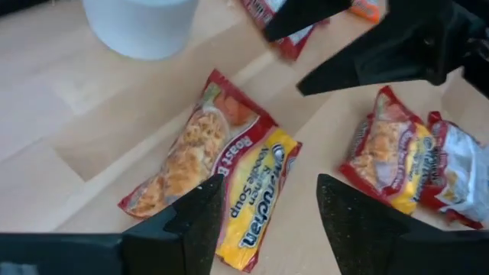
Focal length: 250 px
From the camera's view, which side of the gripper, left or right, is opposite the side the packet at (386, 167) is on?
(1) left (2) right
1
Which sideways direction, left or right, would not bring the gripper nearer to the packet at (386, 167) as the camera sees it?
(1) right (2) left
2
